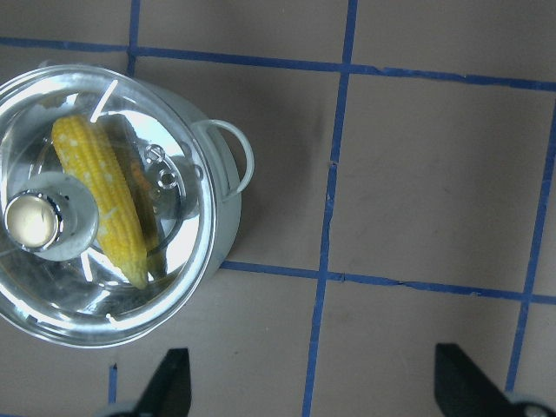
How close are the fingertips to the pot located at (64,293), distance-wise? No need to be exact. Say it as you would aloud.
Answer:
thirteen inches
How far must the end effector move forward until its tips are level with the corn located at (82,145)? No need to be exact. Say it as you would aloud.
Answer:
nine inches
In the image from the wrist camera, what shift lines the gripper up on the corn located at (82,145)? No need to be exact. Say it as you would aloud.
Answer:
eight inches to the left, four inches up
